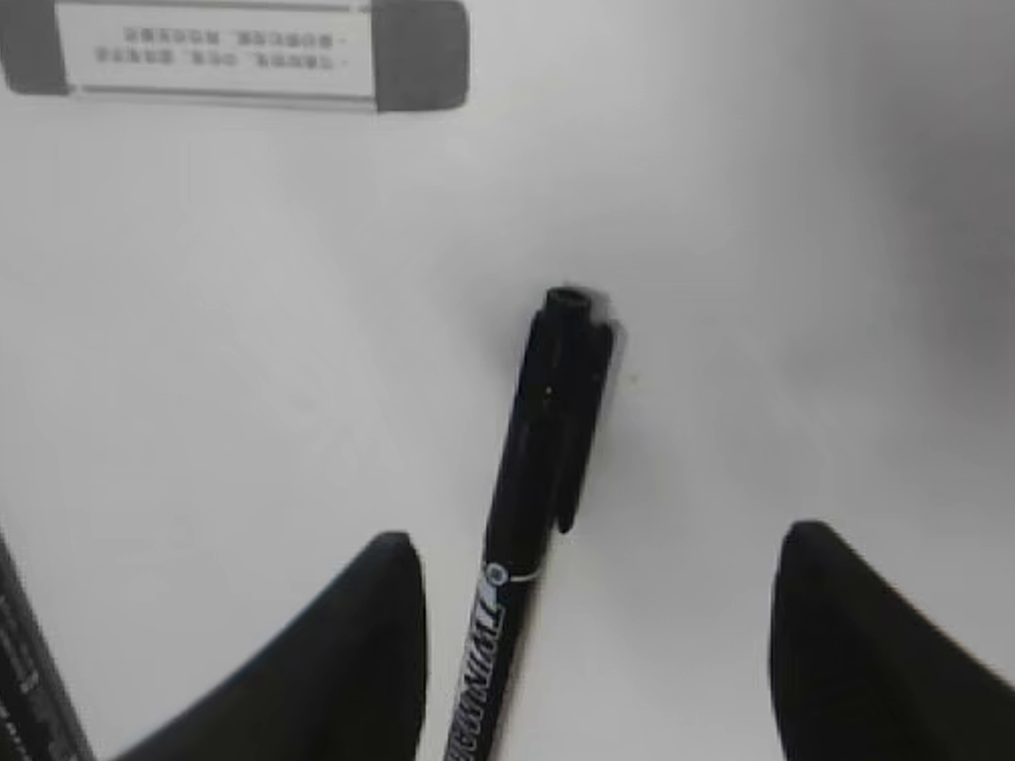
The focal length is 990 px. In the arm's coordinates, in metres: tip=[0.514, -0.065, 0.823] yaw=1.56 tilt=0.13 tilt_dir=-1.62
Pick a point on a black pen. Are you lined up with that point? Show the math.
Black pen: pixel (570, 346)
Going straight down, the gripper lands at: (635, 428)
Offset right in the image ~ -0.009 m
Offset up in the image ~ 0.018 m
Image right, in the arm's axes = (cos(yaw), sin(yaw)) = (cos(1.56), sin(1.56)) = (0.011, 1.000)
Image up, in the arm's axes = (-sin(yaw), cos(yaw)) = (-1.000, 0.011)
Move = offset right * image right + offset up * image up = -0.009 * (0.011, 1.000) + 0.018 * (-1.000, 0.011) = (-0.018, -0.009) m
Target = tip + move = (0.514, -0.065) + (-0.018, -0.009) = (0.496, -0.074) m
Length of the move = sqrt((-0.018)**2 + (-0.009)**2) = 0.02012 m
Lined up (within 0.02 m)? 0.02012 >= 0.02, so no
